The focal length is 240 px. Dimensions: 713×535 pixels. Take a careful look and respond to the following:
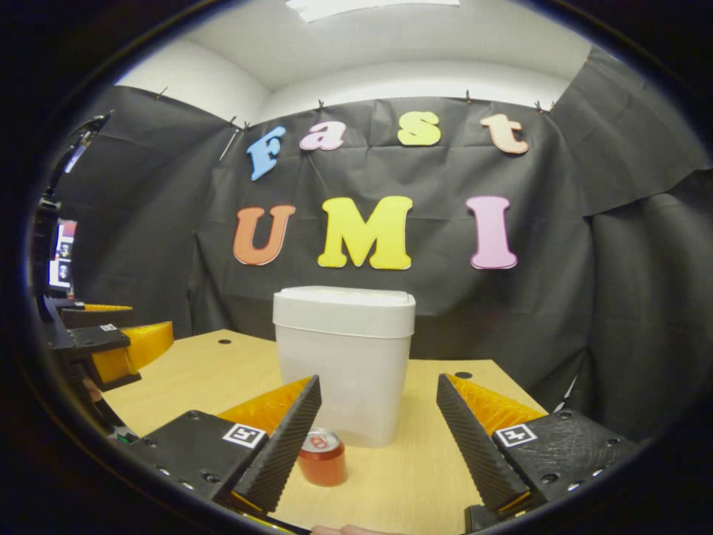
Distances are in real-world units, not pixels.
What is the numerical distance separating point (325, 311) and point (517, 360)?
2.524 feet

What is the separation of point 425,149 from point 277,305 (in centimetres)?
89.9

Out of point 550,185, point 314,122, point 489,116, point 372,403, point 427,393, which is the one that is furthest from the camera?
point 314,122

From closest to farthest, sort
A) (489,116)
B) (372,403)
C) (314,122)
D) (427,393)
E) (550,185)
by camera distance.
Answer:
(372,403)
(427,393)
(550,185)
(489,116)
(314,122)

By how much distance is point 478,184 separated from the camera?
752mm

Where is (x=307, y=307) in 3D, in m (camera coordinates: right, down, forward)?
(-0.062, 0.056, 0.291)

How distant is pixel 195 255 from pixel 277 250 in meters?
0.512

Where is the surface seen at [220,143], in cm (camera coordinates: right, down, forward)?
(-84.7, -84.8, 106.2)

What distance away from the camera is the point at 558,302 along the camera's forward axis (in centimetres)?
60.3

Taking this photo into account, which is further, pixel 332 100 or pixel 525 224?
pixel 332 100

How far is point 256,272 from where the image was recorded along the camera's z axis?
37.72 inches

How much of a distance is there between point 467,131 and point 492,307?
834 millimetres

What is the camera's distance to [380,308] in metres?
0.272

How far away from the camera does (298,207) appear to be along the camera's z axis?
95.2 cm

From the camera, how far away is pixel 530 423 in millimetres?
55

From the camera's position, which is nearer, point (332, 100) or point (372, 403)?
point (372, 403)

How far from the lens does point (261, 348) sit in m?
0.764

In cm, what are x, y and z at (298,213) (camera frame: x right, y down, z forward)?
(-24.6, -25.4, 94.7)

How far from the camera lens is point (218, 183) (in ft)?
3.498

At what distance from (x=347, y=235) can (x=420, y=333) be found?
0.480 m

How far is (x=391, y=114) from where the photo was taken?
0.906m

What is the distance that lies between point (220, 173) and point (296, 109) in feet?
2.115

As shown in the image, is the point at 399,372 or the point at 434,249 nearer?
the point at 399,372
